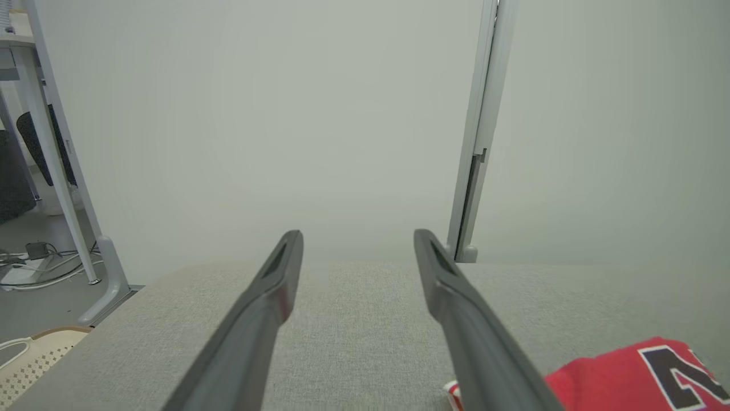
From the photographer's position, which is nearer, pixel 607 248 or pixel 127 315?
pixel 127 315

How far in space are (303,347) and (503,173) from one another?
25.13 inches

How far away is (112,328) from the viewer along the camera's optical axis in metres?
0.31

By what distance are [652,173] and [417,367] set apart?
859 mm

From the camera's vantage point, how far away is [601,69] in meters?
0.61

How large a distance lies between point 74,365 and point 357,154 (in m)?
0.60

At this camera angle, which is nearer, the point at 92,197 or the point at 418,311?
the point at 418,311

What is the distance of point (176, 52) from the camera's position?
60.7 cm

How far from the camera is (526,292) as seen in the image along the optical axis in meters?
0.37

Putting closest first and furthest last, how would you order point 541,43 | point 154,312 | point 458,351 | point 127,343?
point 458,351 < point 127,343 < point 154,312 < point 541,43

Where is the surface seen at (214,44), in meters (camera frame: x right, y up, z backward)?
(-0.343, 0.382, -0.602)

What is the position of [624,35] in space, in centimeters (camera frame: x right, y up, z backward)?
(56.3, 39.8, -58.2)

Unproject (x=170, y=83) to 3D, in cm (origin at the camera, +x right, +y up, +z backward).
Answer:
(-46.5, 31.0, -63.1)

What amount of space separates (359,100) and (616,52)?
58.5 cm

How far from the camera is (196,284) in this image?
39.4 centimetres

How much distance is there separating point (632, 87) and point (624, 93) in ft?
0.07

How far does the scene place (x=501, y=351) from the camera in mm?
61

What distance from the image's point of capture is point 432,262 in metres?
0.09

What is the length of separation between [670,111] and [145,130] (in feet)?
4.23

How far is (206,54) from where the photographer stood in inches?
24.00

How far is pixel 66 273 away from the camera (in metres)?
1.09

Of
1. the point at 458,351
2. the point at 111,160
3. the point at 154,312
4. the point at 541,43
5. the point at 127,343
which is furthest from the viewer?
the point at 111,160

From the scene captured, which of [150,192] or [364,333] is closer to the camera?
[364,333]
